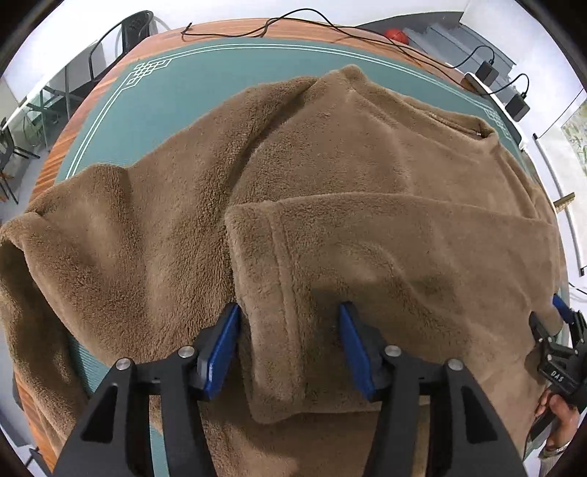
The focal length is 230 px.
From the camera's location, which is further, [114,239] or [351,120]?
[351,120]

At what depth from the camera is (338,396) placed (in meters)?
0.10

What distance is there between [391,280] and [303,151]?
10.0 centimetres

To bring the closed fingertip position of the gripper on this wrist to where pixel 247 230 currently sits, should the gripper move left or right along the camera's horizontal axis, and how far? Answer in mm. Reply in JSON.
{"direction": "left", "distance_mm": 20}

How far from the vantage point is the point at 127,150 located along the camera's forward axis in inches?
6.04

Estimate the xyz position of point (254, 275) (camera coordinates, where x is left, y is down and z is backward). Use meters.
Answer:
(0.016, 0.012, -0.103)

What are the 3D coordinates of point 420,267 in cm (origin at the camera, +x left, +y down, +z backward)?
(-8.0, 1.0, -12.0)

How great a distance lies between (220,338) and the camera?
0.08m

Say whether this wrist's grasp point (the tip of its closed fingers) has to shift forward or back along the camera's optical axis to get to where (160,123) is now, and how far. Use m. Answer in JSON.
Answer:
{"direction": "forward", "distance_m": 0.034}

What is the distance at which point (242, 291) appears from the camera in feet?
0.34

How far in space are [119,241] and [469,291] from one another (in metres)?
0.24

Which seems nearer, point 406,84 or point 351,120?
point 351,120

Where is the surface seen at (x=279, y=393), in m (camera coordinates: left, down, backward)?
(0.005, 0.068, -0.091)

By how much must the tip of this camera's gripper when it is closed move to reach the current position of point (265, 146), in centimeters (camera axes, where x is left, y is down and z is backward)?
(1.5, -10.3, -0.7)

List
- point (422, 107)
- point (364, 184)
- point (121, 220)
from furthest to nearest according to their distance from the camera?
point (422, 107) → point (364, 184) → point (121, 220)

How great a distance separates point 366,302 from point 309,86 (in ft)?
0.58

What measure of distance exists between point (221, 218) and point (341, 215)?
65mm

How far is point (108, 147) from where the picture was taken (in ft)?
0.51

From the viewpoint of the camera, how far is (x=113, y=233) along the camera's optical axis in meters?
0.11

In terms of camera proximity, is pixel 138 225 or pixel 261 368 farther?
pixel 138 225

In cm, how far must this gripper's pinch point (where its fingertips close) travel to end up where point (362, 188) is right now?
9.1

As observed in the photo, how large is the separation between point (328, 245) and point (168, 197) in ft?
0.33

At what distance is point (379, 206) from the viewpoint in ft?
0.41

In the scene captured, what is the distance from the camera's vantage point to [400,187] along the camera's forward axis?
14.5 centimetres

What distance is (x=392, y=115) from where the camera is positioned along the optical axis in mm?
167

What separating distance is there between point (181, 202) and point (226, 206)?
0.094ft

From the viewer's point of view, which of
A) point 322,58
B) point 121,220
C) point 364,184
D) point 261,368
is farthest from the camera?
point 322,58
